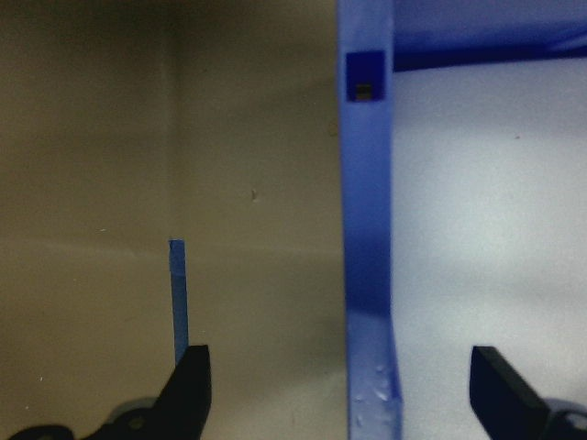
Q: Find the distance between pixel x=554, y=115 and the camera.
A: 7.6 in.
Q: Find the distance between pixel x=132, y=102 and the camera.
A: 9.4 in.
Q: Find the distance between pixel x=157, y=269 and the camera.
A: 10.3 in.
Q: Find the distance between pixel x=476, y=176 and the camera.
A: 8.0 in.
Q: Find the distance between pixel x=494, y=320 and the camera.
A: 8.6 in.
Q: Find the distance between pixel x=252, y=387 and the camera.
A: 10.6 in.
